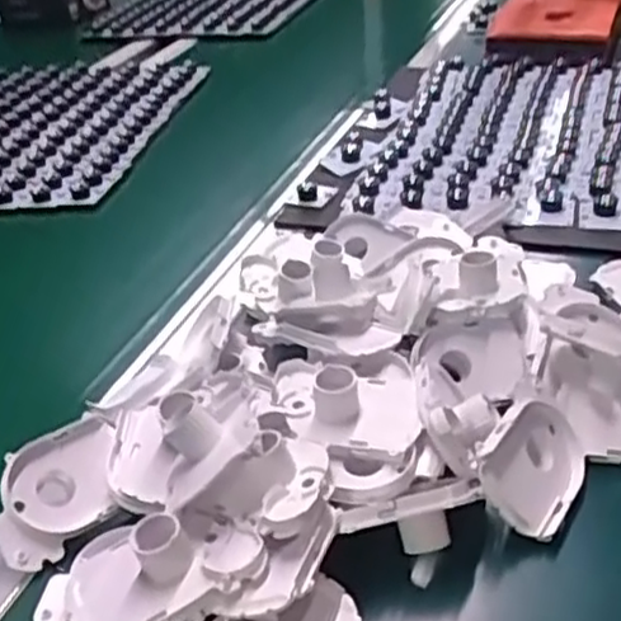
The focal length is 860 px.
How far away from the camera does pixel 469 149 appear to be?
91.2cm

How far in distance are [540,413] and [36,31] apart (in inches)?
48.21

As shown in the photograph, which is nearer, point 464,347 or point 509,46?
point 464,347

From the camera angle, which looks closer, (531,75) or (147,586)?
(147,586)

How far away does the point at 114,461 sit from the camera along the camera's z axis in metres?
0.538

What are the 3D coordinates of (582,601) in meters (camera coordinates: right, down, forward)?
(0.148, 0.159, 0.456)

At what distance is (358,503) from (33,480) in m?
0.203

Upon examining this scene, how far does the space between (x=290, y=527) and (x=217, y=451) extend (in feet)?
0.241

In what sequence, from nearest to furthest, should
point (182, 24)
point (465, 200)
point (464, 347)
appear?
point (464, 347) < point (465, 200) < point (182, 24)

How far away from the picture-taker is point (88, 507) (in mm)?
528

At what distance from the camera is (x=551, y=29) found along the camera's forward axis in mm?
1139

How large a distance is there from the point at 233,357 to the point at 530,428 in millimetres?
213

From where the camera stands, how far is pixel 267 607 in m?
0.415

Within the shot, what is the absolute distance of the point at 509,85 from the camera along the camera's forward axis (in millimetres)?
1045

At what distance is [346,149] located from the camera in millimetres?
936

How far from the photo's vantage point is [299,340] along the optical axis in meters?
0.581

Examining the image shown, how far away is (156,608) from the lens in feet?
1.387

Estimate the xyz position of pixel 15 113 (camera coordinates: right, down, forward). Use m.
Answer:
(-0.370, -0.245, 1.115)

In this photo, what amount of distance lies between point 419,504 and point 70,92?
2.926 ft

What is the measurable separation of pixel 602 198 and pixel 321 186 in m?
0.268

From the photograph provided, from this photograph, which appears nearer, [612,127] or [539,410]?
[539,410]

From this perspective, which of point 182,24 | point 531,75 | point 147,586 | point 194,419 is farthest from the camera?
point 182,24

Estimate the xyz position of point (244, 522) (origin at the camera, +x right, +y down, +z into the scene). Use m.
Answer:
(-0.035, 0.113, 0.450)
